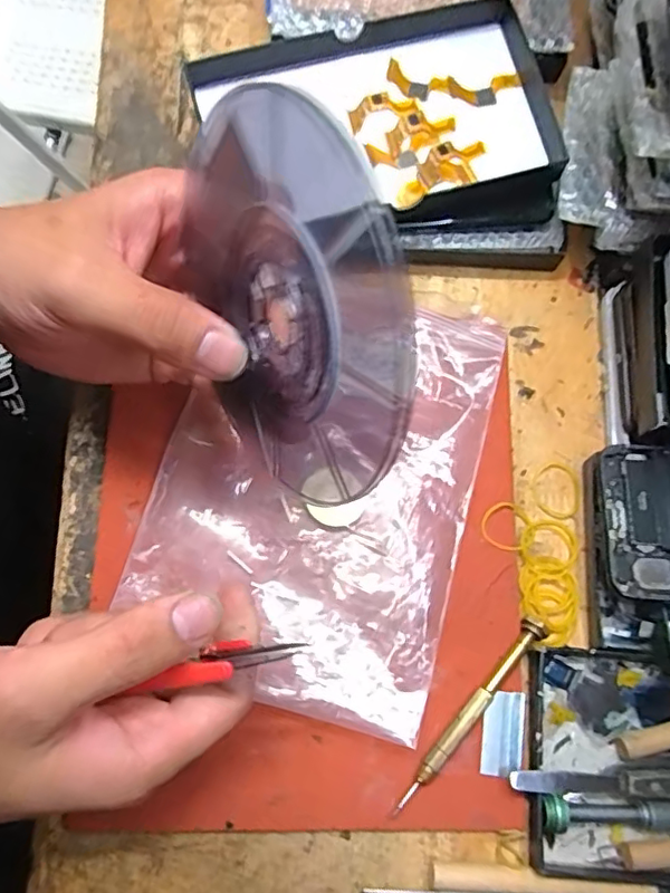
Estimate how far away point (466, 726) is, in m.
0.286
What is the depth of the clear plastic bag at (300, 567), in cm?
30.4
